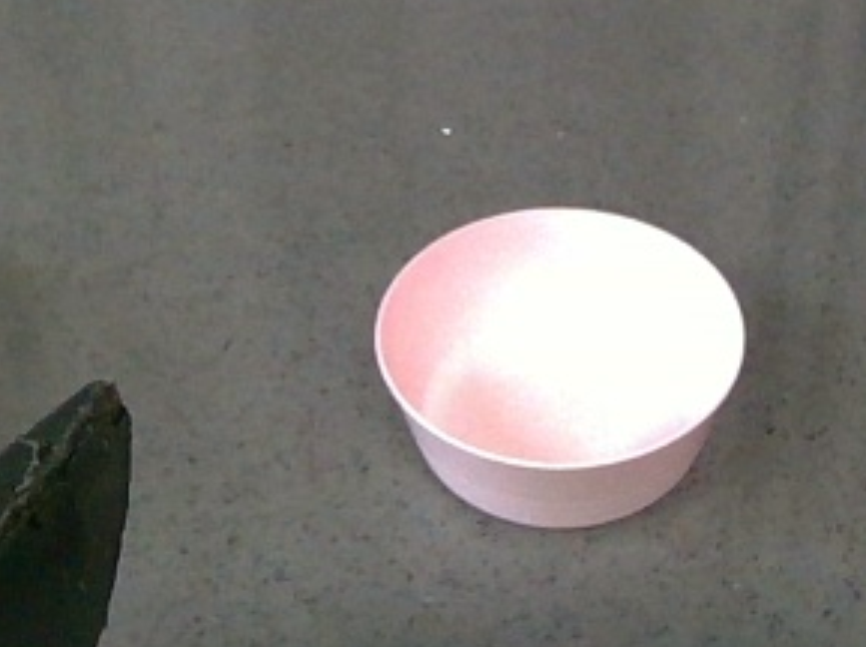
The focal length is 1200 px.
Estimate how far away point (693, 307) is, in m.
0.422
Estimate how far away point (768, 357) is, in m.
0.450
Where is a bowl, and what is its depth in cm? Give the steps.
Pixel: (561, 360)
Edges: (396, 278), (706, 442)
Size in the image = √((706 - 396)² + (442 - 278)²) = 351 px
Actual size ≈ 12.2 cm
Depth = focal length × actual size / size in the image = 1200 × 12.2 / 351 = 41.7 cm
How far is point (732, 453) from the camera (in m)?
0.408
